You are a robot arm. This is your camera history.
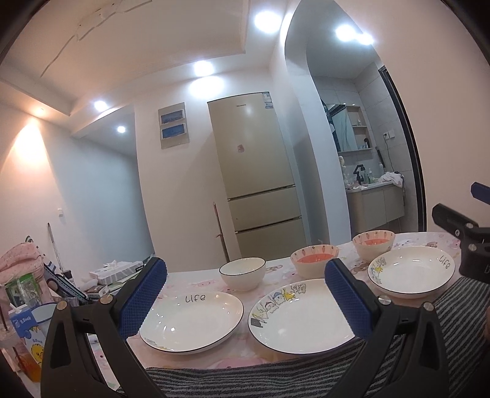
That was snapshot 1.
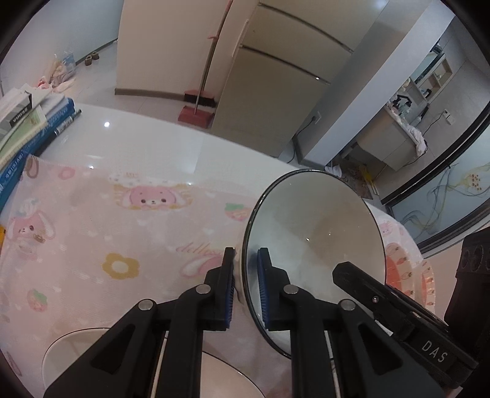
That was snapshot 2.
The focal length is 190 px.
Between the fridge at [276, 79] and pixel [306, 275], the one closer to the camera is pixel [306, 275].
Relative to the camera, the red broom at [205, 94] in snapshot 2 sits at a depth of 113 cm.
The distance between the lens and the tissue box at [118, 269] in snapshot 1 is 50 cm.
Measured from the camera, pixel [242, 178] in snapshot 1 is 137 cm away.
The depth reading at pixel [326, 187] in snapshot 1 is 148 cm.
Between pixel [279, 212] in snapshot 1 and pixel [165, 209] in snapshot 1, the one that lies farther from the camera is pixel [165, 209] in snapshot 1.
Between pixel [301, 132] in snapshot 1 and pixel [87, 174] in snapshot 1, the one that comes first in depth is pixel [301, 132] in snapshot 1.
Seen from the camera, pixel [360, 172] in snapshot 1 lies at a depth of 185 cm.
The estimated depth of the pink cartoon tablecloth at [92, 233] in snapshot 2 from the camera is 14 cm.
